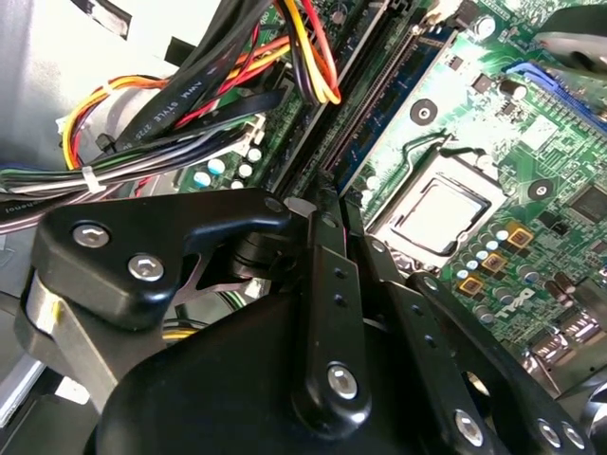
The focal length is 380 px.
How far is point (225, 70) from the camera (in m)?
0.103
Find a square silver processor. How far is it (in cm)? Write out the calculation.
Position in the image: (448, 199)
Endpoints: (404, 253), (474, 168)
Apparent size = √((474 − 404)² + (253 − 168)²) = 110 px
True size ≈ 5.4 cm
Depth = focal length × true size / apparent size = 380 × 5.4 / 110 = 18.7 cm
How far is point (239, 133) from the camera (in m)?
0.139
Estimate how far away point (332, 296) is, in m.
0.085
